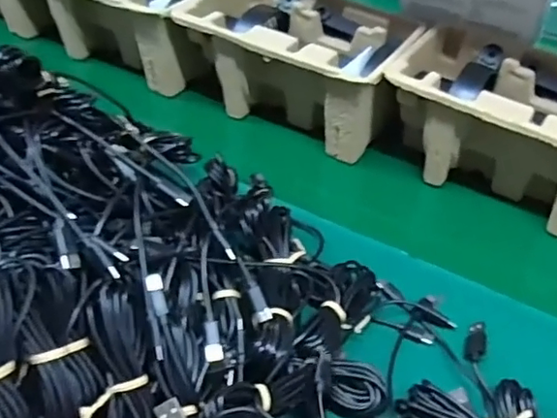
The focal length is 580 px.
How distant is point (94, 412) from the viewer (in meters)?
0.312

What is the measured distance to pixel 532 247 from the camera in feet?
1.724

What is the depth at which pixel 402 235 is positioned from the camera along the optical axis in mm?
563

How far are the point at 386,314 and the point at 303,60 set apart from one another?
23.9cm

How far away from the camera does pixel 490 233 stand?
21.24 inches

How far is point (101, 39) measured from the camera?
27.47 inches

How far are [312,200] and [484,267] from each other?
0.188 metres

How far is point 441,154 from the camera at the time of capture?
1.741ft

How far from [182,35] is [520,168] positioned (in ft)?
1.194

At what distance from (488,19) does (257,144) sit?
28.1cm

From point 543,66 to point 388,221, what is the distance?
21.5cm

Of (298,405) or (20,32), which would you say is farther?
(20,32)

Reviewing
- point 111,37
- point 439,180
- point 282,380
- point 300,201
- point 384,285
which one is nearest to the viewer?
point 282,380

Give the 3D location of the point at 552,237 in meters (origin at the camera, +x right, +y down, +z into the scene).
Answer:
(0.256, 0.027, 0.513)

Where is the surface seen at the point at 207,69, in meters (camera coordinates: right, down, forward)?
(-0.076, -0.154, 0.641)

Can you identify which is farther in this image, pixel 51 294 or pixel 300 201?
pixel 300 201

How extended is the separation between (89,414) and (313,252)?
21.8 centimetres

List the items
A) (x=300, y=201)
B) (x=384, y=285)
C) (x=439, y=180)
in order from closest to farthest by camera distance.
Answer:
1. (x=384, y=285)
2. (x=439, y=180)
3. (x=300, y=201)

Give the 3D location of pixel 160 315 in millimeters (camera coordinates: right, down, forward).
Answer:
(-64, 58, 334)

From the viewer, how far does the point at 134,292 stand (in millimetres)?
336

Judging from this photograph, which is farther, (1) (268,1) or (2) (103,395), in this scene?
(1) (268,1)

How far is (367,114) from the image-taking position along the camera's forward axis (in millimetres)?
542

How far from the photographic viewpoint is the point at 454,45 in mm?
579
